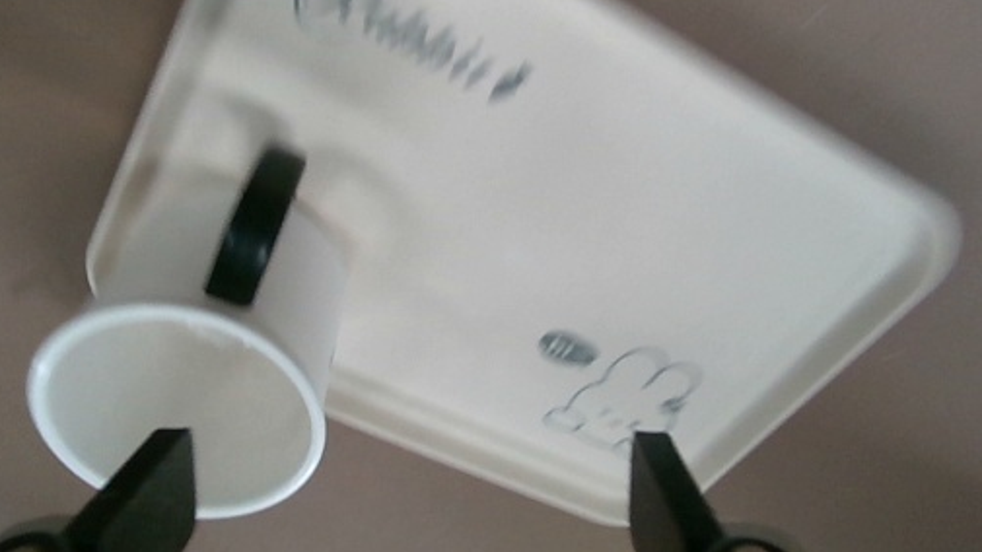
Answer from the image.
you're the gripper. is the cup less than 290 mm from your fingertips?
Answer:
yes
